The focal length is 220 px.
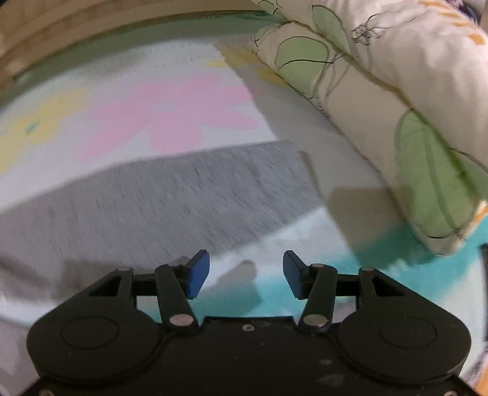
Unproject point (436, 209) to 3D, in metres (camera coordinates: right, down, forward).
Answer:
(0.195, 0.007, 0.172)

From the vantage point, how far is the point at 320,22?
9.57 inches

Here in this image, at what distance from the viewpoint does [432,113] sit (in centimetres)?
14.9

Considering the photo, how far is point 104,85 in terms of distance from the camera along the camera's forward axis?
353mm

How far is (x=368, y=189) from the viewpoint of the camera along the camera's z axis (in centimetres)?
23.9

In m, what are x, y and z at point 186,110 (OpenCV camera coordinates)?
(-0.091, -0.136, 0.303)

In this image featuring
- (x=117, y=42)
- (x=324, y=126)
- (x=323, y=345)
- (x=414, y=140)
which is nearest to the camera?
(x=323, y=345)

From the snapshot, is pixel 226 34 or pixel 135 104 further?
pixel 226 34

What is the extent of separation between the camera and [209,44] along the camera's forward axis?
1.610 ft

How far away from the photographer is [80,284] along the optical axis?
0.150m

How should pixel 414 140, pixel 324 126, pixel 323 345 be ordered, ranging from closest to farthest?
1. pixel 323 345
2. pixel 414 140
3. pixel 324 126

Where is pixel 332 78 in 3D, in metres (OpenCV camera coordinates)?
(0.119, -0.176, 0.267)

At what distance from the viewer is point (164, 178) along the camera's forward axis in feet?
0.736

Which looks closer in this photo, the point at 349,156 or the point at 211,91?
the point at 349,156

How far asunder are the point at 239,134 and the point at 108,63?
18.63 inches

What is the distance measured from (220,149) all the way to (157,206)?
0.311ft

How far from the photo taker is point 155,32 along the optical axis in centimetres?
57.5

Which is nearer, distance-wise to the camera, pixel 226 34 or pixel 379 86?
pixel 379 86

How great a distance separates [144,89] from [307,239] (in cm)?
37.1

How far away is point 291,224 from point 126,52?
0.639 m

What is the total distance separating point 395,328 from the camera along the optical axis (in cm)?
4.5

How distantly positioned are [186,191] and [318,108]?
0.801 feet

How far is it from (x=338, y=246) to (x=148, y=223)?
0.180m
